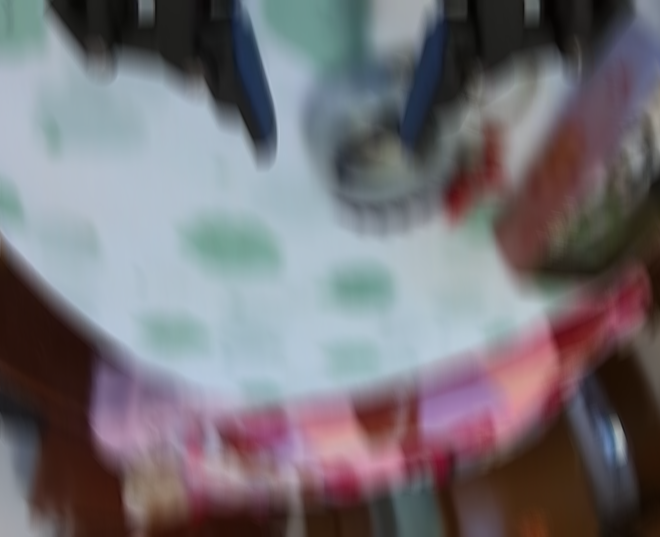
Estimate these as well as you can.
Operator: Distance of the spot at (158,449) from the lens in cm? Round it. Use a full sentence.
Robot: Along the camera's viewing axis, the spot at (158,449) is 105 cm out.
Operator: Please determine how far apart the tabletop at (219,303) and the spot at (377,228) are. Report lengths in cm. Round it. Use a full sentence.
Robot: The vector from the tabletop at (219,303) to the spot at (377,228) has a length of 13 cm.
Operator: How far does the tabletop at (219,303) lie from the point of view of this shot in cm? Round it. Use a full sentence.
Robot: Seen from the camera, the tabletop at (219,303) lies at a depth of 26 cm.
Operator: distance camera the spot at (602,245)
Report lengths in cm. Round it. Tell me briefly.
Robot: The depth of the spot at (602,245) is 25 cm.
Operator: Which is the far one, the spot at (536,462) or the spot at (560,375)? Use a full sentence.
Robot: In terms of distance to the camera, between the spot at (536,462) and the spot at (560,375) the larger belongs to the spot at (536,462).
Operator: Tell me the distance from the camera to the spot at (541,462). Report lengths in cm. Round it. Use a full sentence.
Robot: In this image, the depth of the spot at (541,462) is roughly 234 cm.
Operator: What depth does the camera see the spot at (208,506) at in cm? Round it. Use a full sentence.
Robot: In this image, the depth of the spot at (208,506) is roughly 155 cm.
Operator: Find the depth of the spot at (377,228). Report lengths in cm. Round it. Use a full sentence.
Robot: The camera sees the spot at (377,228) at a depth of 23 cm.
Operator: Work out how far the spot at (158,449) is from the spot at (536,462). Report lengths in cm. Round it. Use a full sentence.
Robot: The distance separating the spot at (158,449) and the spot at (536,462) is roughly 299 cm.
